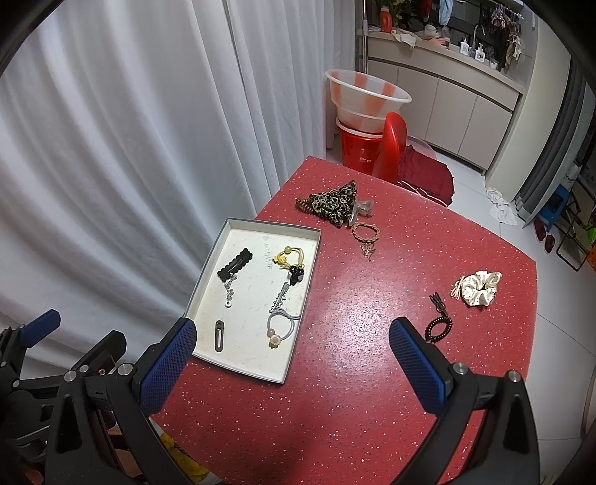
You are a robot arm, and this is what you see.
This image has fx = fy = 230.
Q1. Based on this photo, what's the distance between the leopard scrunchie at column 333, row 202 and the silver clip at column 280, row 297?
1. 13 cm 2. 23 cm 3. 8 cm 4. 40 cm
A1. 2.

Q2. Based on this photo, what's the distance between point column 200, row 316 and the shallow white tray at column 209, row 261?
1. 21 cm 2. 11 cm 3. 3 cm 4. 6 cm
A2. 2.

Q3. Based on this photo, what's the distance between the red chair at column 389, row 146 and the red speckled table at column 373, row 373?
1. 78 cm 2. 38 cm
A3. 1.

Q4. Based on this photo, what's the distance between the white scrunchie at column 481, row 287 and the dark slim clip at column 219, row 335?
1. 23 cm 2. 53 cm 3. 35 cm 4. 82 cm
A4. 2.

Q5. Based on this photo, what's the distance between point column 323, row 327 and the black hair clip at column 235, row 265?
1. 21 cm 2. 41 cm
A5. 1.

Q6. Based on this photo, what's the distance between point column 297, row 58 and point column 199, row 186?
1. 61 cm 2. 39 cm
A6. 1.

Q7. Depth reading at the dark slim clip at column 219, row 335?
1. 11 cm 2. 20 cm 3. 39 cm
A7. 3.

